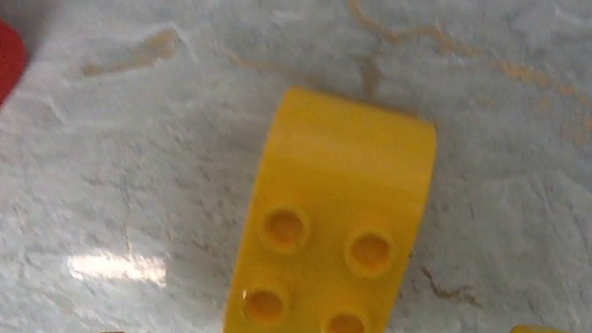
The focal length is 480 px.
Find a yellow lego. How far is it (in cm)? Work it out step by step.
Position in the image: (341, 187)
Edge pixels: (248, 215), (407, 257)
Apparent size = sqrt((407 - 248)^2 + (257 - 215)^2) = 164 px
Actual size: about 3.1 cm
Depth = focal length * actual size / apparent size = 480 * 3.1 / 164 = 9.1 cm
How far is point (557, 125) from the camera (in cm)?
10.1
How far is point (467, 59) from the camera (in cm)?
10.0
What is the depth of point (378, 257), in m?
0.089
